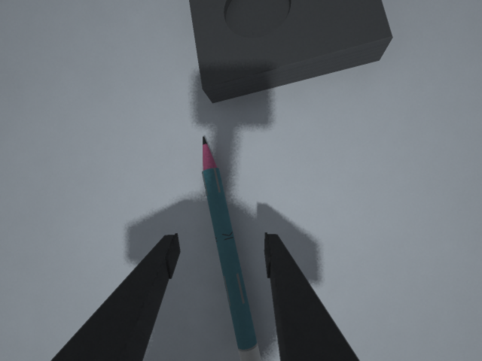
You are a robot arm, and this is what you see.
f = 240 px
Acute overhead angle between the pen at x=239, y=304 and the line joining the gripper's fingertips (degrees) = 77
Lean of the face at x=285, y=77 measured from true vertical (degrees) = 0
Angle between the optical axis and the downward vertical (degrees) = 14
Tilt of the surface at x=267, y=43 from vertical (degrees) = 90
